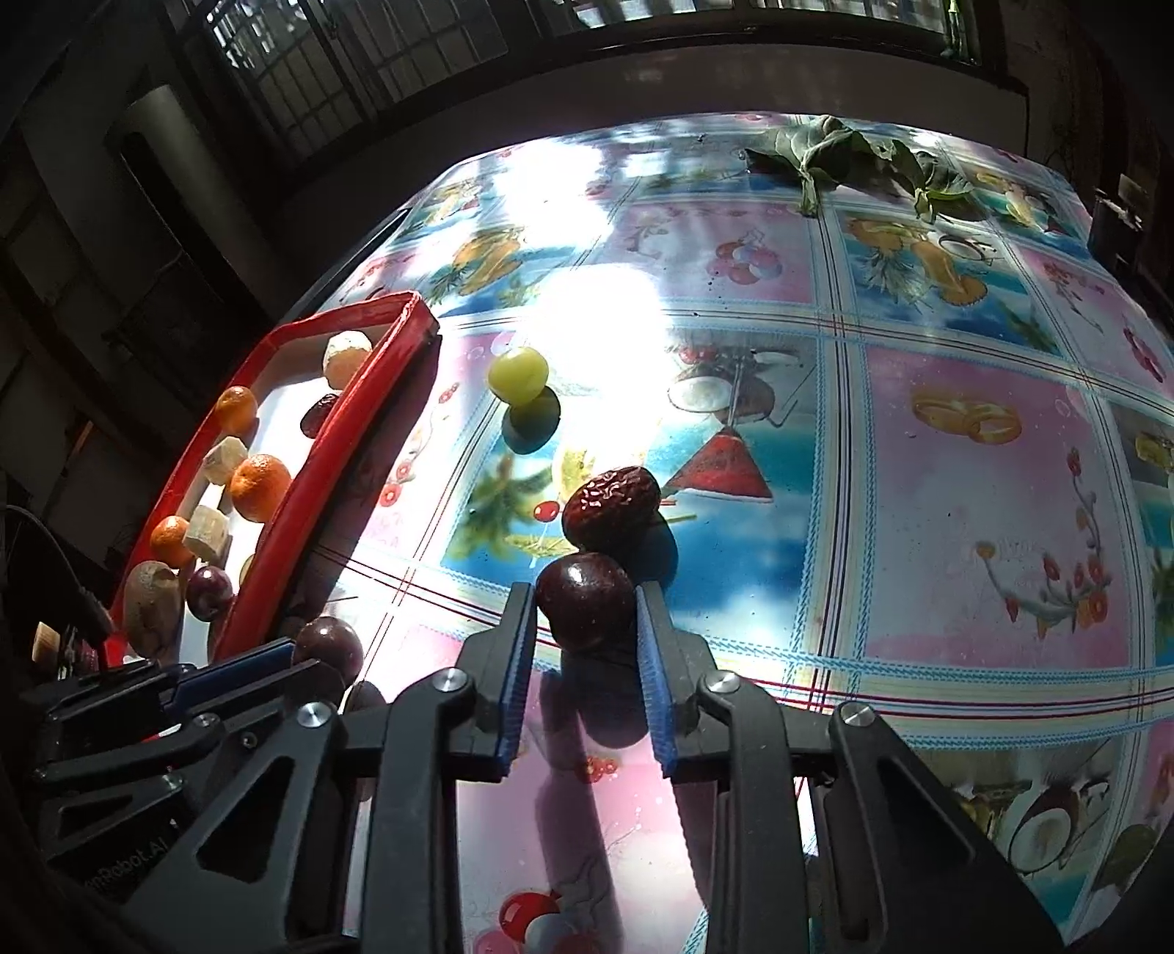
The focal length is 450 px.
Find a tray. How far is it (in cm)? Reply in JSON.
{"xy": [283, 369], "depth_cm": 30.6}
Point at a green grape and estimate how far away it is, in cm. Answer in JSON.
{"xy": [519, 372], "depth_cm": 17.7}
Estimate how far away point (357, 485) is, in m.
0.198
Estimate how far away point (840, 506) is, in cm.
12.5
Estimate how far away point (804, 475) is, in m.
0.135
